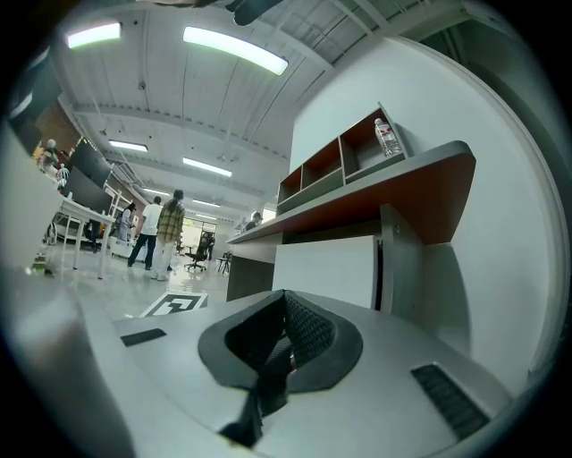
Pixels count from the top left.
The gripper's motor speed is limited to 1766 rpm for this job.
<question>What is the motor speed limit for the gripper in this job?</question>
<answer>The motor speed limit is 1766 rpm.</answer>
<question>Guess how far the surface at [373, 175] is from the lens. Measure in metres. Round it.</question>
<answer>Close to 0.1m.</answer>
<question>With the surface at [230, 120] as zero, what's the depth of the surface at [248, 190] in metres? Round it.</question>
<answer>It's 2.4m farther away.</answer>
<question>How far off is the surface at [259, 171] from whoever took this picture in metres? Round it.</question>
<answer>Its depth is about 3.6m.</answer>
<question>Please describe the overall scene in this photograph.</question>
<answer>The photograph is a wide-angle view of a large indoor workspace with a high white ceiling and long fluorescent lights. A desk with a dark reddish-brown surface and a compartmented shelf holding a clear plastic bottle stands against a white wall on the right. Several people stand in the background on the left, near tables and monitors, and part of a grey gripper fills the foreground.</answer>
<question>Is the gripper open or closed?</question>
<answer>It appears to be closed.</answer>
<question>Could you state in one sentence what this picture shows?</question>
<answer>The picture shows a fisheye view from a gripper camera of a desk with a shelf beside a white wall, with people standing in an open workspace behind it.</answer>
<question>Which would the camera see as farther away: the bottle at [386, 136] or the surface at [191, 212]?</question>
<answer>It would be the surface at [191, 212].</answer>
